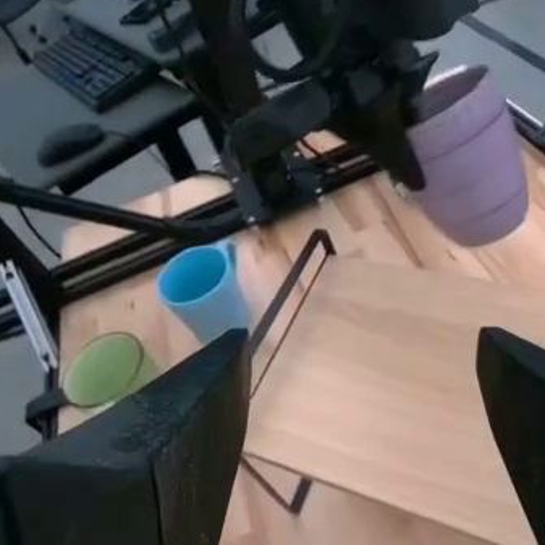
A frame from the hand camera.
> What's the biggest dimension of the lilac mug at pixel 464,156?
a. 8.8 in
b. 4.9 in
b.
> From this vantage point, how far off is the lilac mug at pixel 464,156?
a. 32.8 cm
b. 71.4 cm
a.
